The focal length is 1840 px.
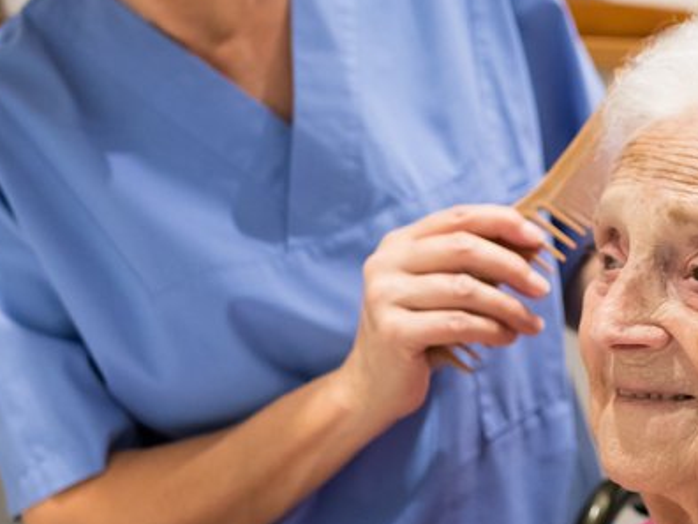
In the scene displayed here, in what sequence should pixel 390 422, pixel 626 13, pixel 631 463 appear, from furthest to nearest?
pixel 626 13 → pixel 390 422 → pixel 631 463

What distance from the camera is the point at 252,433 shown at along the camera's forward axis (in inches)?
60.4

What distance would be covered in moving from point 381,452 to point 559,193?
0.30m

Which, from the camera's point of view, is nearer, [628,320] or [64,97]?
[628,320]

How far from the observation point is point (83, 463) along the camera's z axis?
1.57m

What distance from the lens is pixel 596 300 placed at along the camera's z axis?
132 cm

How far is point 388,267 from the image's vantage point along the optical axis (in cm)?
144

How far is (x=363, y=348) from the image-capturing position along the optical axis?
1470mm

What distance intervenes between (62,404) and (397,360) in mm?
302

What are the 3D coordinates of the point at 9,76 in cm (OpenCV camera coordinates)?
(-29, -16, 162)

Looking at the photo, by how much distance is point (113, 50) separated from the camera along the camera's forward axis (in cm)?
163

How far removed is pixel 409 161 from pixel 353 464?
0.27 m

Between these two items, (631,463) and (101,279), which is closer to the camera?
(631,463)

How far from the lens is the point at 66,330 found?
1.62 meters

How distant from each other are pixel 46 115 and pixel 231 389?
0.93 ft

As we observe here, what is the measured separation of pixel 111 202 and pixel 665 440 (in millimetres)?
556

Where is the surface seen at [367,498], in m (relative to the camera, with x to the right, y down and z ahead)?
(0.02, 0.20, 1.61)

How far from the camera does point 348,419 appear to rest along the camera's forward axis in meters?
1.50

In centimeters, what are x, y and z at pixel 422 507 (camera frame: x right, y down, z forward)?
(6, 21, 161)

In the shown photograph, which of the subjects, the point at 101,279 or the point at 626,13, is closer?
the point at 101,279

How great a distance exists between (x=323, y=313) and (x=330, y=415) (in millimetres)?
124

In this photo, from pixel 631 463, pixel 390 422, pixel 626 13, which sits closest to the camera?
pixel 631 463

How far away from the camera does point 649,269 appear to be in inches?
51.1
